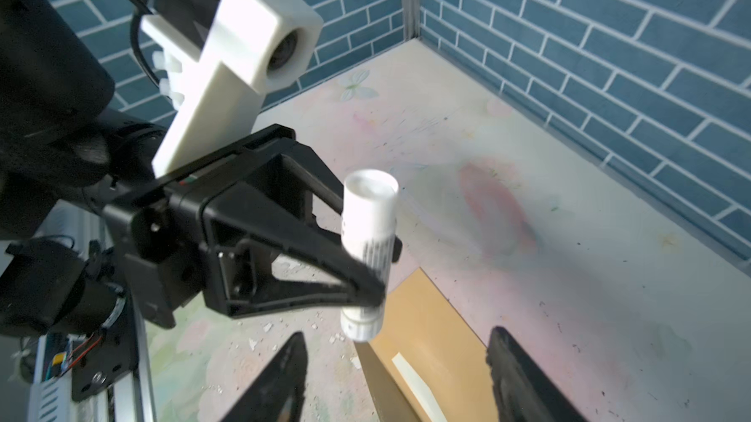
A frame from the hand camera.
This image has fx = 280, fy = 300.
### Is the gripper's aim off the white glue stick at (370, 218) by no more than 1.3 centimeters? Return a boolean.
false

